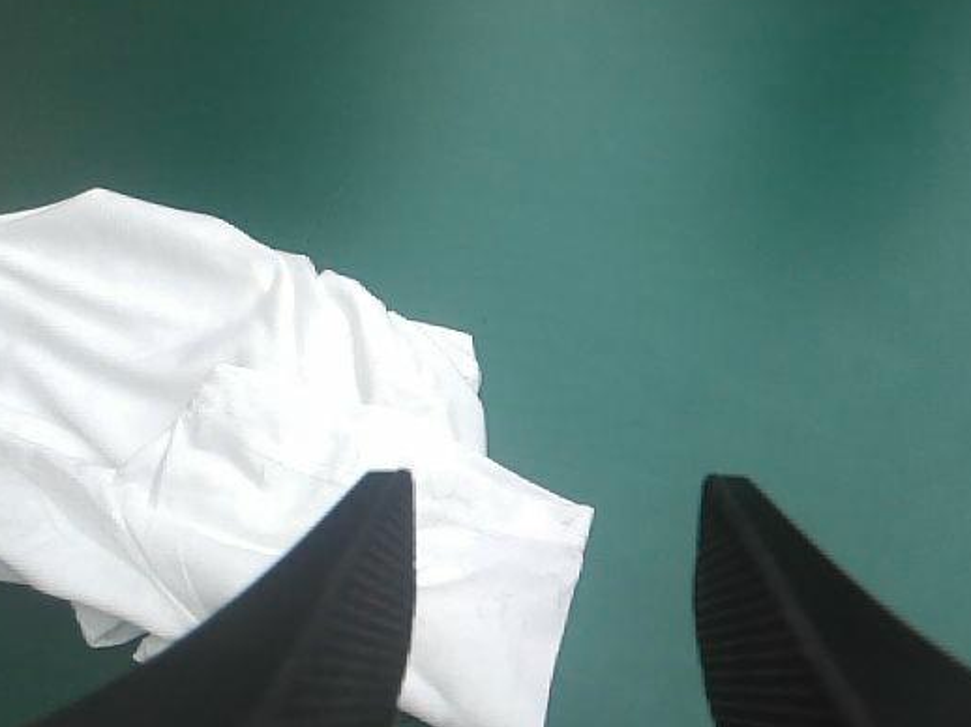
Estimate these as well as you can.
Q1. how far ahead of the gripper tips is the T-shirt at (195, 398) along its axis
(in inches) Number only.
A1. 10.7

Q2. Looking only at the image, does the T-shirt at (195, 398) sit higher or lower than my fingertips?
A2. higher

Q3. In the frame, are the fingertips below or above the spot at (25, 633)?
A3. above

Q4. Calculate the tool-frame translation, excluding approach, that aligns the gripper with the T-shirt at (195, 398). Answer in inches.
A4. left 6.3; down 4.7

